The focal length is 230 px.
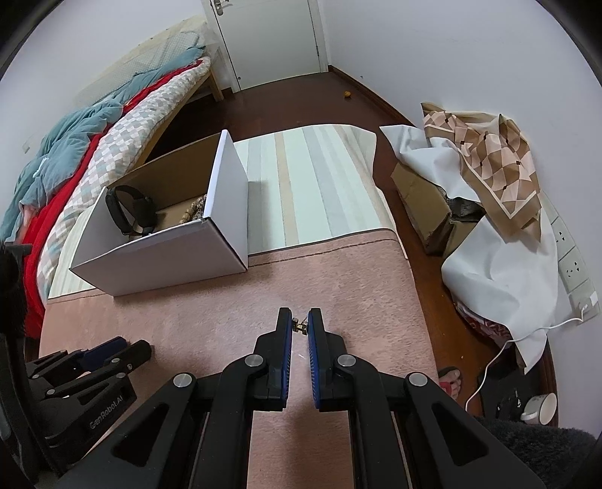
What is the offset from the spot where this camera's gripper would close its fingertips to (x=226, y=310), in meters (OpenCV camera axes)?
(-0.058, 0.007, 0.045)

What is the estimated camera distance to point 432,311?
21.21 inches

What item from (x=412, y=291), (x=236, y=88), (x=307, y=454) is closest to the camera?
(x=307, y=454)

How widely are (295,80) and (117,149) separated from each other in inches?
70.76

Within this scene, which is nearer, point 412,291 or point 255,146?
point 412,291

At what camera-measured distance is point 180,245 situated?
146 mm

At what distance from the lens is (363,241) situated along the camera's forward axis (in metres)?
0.18

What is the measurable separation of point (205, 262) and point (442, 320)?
1.967 feet

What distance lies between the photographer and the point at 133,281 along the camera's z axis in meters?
0.18

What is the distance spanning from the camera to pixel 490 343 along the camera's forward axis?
443 millimetres

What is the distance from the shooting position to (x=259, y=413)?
0.427 ft

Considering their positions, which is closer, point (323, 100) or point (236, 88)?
point (323, 100)

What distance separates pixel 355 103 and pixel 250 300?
4.931 feet

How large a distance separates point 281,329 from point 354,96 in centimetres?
167.5

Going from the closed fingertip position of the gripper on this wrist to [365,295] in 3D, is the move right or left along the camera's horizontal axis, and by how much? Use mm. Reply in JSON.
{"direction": "right", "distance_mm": 47}

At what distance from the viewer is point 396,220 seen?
71.0cm

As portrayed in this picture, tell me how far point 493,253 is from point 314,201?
491 millimetres

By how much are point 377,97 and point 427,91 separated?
539 millimetres

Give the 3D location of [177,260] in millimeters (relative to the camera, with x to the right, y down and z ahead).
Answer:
(-93, 4, 161)

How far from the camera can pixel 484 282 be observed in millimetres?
402

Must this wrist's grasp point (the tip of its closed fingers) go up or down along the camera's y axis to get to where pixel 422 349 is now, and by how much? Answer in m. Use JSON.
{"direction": "down", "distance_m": 0.028}

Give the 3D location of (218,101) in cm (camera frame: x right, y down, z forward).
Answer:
(-73.7, -140.5, 168.0)

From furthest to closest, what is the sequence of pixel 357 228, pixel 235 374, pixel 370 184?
pixel 370 184
pixel 357 228
pixel 235 374

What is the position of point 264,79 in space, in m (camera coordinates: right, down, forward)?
(-0.319, -1.647, 1.685)

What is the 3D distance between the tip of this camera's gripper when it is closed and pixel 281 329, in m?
0.04

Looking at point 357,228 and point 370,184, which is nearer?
point 357,228

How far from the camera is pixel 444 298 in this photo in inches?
21.58
